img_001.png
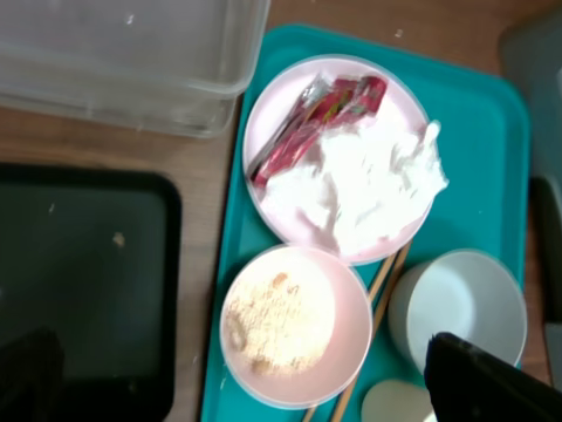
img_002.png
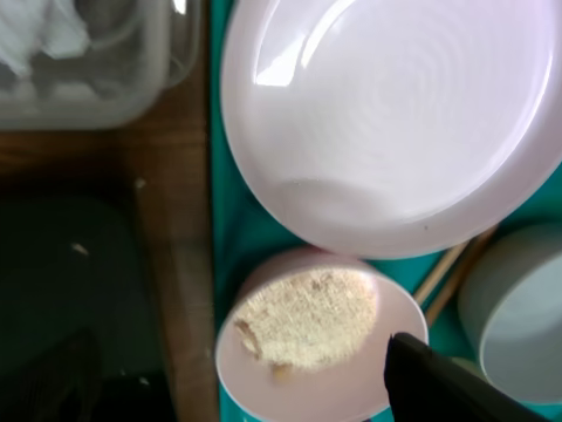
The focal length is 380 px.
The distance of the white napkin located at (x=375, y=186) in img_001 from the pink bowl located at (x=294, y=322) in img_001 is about 14.2 centimeters.
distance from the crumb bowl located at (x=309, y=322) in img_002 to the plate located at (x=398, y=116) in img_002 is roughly 13.8 centimeters
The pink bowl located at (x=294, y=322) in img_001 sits 32.8 centimeters from the camera.
